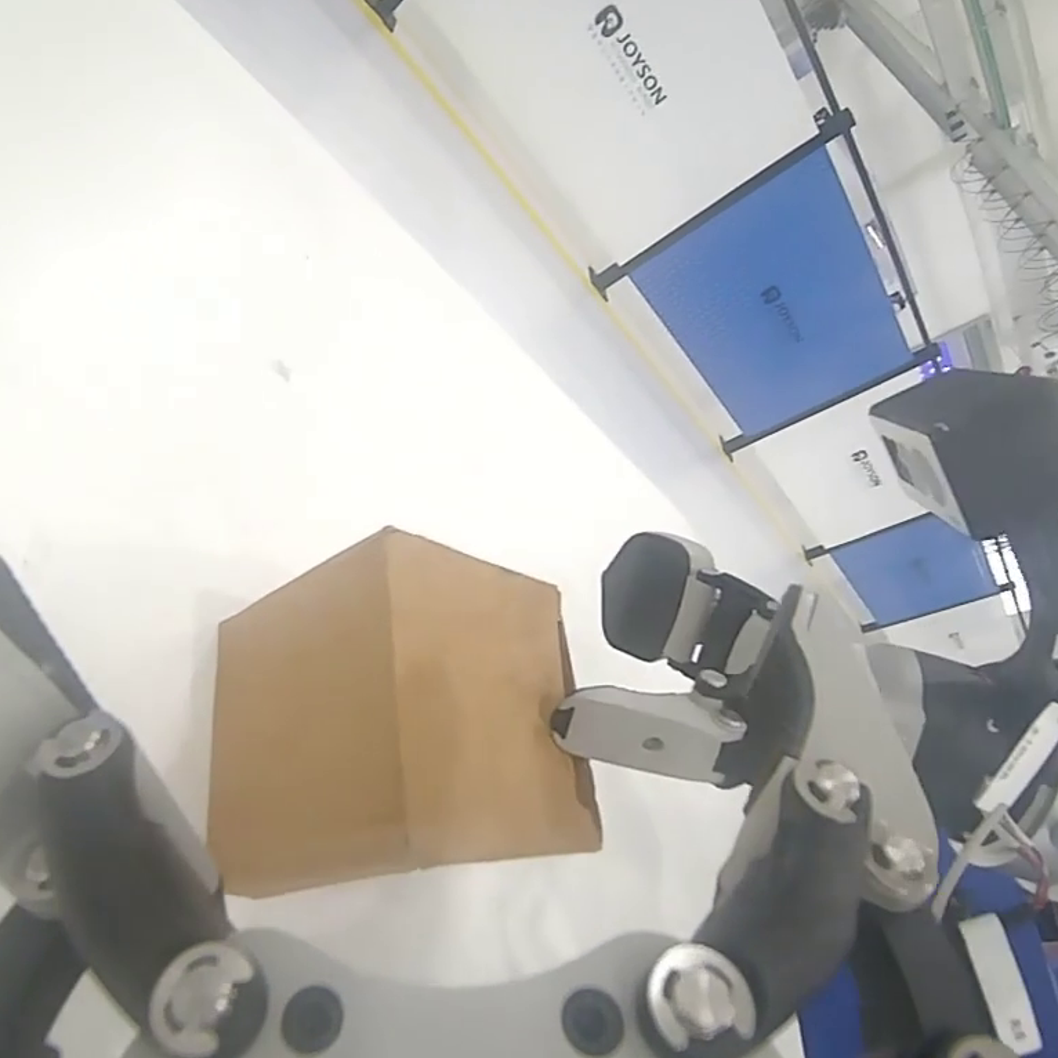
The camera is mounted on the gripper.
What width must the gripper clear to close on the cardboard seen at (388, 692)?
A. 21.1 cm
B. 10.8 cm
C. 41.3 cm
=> B
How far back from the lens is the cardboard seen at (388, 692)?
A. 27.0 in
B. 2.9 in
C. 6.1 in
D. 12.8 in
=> C
